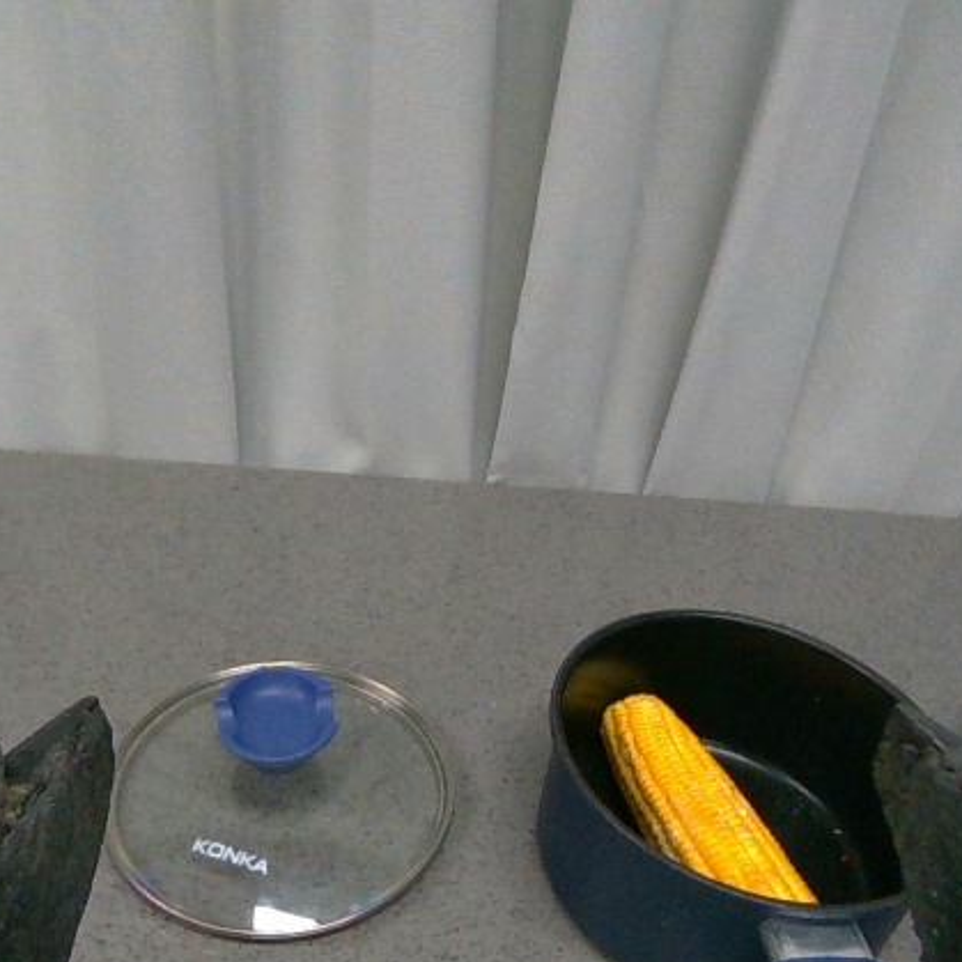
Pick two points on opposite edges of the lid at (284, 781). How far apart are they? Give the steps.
True size: about 12.3 cm
Endpoints: (264, 936), (301, 663)
Apparent size = sqrt((301 - 264)^2 + (936 - 663)^2) = 275 px
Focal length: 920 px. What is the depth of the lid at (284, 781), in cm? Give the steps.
Distance = focal length * true size / apparent size = 920 * 12.3 / 275 = 41.1 cm
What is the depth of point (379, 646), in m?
0.550
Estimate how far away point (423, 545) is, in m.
0.644
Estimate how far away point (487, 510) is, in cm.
69.0
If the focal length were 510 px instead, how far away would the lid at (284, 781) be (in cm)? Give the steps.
Distance = focal length * true size / apparent size = 510 * 12.3 / 275 = 22.8 cm
